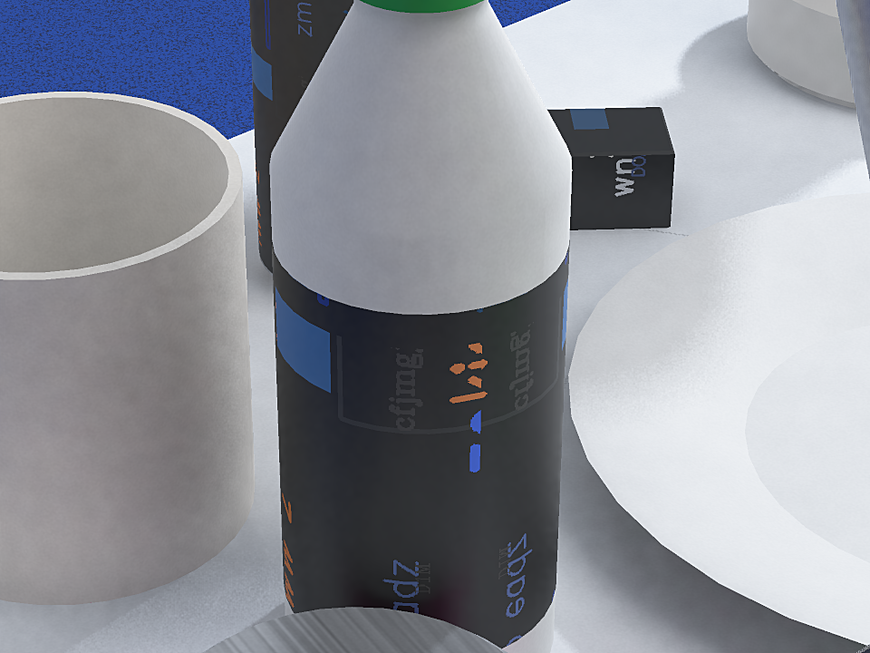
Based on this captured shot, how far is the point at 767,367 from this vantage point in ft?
2.128

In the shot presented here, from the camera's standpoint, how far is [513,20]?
8.991 ft

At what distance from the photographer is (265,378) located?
2.137ft

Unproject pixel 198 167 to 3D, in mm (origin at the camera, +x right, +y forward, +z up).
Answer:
(-56, 589, 38)

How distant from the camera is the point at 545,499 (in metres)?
0.527

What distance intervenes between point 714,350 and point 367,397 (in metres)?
0.173

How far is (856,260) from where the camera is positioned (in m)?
0.681

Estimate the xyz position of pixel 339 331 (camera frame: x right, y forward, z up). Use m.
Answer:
(-0.019, 0.492, -0.001)

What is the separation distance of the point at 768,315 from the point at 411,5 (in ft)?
0.737

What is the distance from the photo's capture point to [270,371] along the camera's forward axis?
25.76 inches

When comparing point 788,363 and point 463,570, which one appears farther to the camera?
point 788,363

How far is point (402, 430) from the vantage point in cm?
49.9

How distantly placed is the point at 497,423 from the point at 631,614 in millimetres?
87

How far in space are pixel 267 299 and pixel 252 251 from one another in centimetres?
2.6

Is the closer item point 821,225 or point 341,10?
point 341,10

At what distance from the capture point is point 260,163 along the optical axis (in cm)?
67.3

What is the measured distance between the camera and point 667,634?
56.4 centimetres

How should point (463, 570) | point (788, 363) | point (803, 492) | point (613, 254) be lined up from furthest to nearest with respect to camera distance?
point (613, 254) → point (788, 363) → point (803, 492) → point (463, 570)

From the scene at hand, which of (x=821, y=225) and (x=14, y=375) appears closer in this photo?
(x=14, y=375)

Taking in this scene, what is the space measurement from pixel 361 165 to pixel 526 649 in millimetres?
126

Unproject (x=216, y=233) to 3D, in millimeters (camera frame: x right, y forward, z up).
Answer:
(-48, 547, 20)

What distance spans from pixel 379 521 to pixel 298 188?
0.074 m

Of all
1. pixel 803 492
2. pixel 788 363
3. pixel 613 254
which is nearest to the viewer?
pixel 803 492
